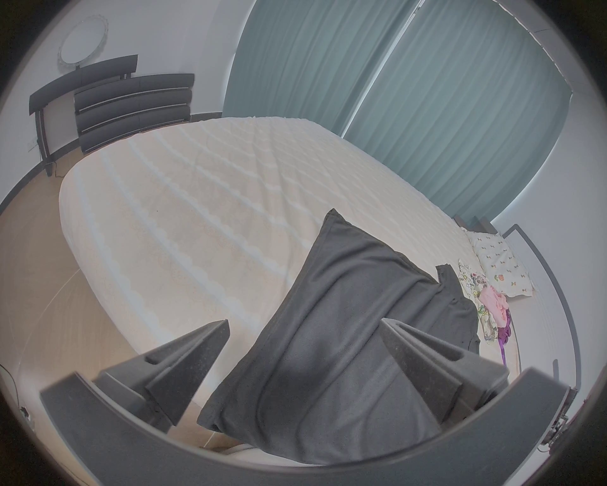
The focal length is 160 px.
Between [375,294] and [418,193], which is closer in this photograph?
[375,294]

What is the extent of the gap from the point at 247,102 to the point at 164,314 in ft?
7.356

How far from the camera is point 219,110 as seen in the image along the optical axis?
159.7 centimetres

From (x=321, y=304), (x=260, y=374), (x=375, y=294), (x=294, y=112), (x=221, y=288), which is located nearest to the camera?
(x=260, y=374)

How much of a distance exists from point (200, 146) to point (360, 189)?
51.0cm

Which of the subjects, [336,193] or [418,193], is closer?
[336,193]

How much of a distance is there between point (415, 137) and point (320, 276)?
1628 millimetres

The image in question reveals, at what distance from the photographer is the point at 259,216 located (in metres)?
0.276

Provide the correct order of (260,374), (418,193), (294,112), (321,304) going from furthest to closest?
(294,112) → (418,193) → (321,304) → (260,374)

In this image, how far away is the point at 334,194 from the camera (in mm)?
432

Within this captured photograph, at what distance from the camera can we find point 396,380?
6.88 inches

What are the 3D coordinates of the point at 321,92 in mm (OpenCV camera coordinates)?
(172, -1396, 1189)

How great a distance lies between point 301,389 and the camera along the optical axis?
13.8cm

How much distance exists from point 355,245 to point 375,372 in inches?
8.59

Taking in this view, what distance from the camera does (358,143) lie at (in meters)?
1.363

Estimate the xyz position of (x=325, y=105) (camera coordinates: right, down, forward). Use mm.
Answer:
(215, -1287, 1251)

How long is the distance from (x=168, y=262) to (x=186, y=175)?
197 millimetres

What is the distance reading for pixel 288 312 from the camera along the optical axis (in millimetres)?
186

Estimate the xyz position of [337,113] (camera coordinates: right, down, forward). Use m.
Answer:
(0.318, -1.200, 1.261)

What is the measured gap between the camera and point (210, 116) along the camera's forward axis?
5.016 feet

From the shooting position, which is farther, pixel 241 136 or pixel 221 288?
pixel 241 136

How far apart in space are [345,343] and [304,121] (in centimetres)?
127.8

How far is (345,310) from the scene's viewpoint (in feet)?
0.724
